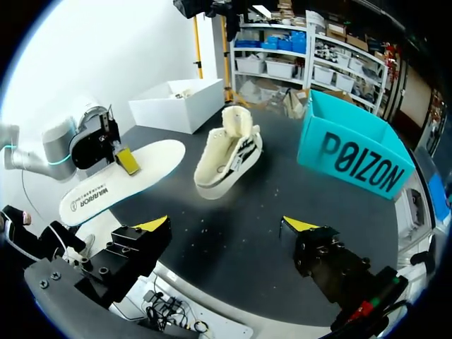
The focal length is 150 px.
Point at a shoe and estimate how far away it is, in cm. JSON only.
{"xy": [224, 150], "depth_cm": 40.0}
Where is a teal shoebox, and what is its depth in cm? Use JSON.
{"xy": [347, 144], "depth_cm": 27.2}
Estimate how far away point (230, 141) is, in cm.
40.6
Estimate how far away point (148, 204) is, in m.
0.331
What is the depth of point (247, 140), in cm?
34.6
